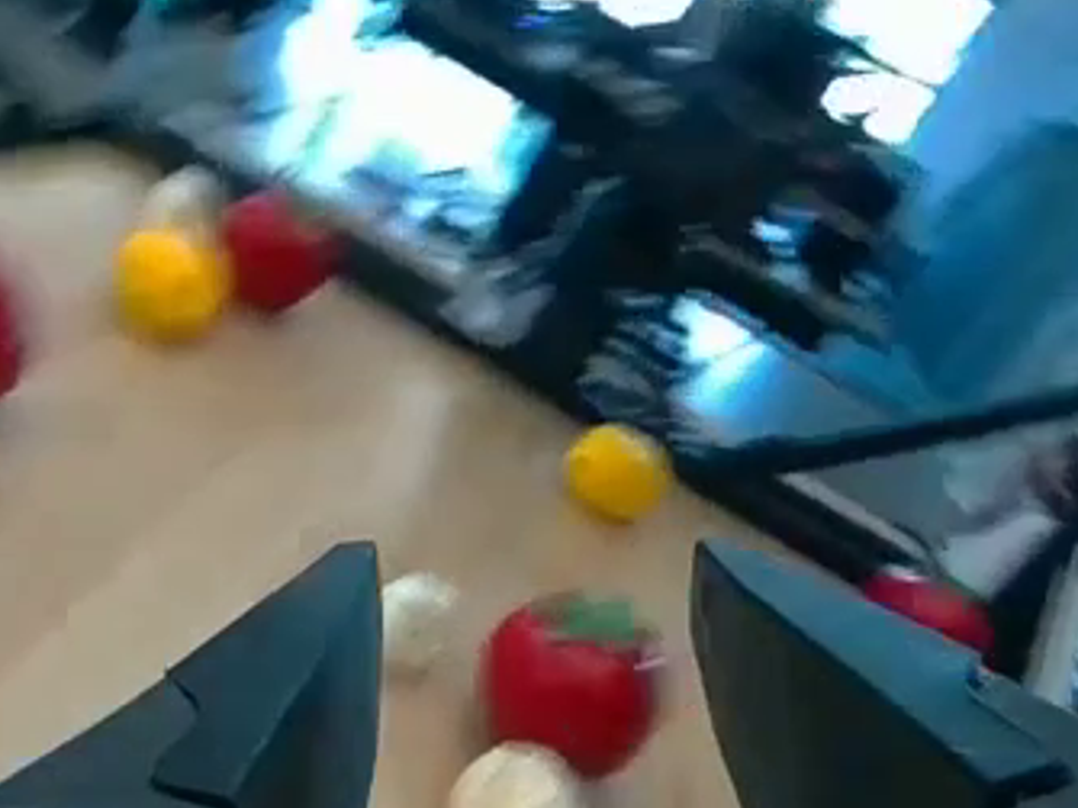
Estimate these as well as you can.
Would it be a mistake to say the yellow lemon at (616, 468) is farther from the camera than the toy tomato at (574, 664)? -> No
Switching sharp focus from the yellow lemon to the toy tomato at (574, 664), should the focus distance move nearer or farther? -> Nearer
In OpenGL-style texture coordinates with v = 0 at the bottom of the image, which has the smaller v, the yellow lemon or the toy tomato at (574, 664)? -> The toy tomato
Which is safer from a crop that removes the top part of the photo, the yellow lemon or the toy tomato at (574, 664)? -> The toy tomato
